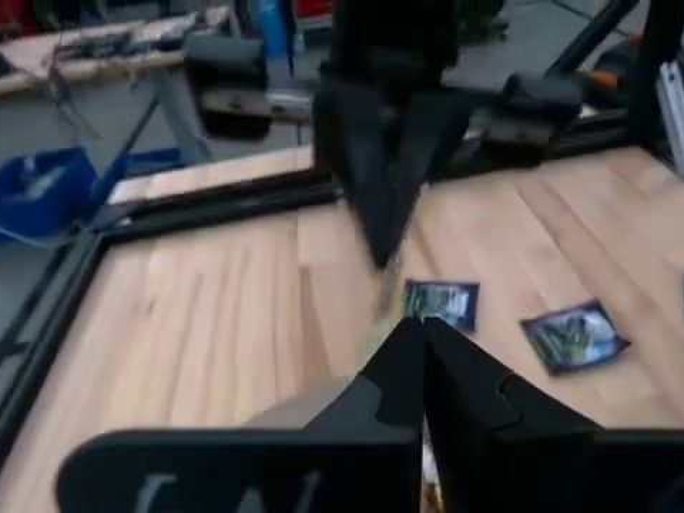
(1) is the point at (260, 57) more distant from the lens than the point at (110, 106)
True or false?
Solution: false
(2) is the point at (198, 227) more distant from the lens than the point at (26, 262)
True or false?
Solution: false
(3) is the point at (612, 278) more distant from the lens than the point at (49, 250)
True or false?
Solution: false
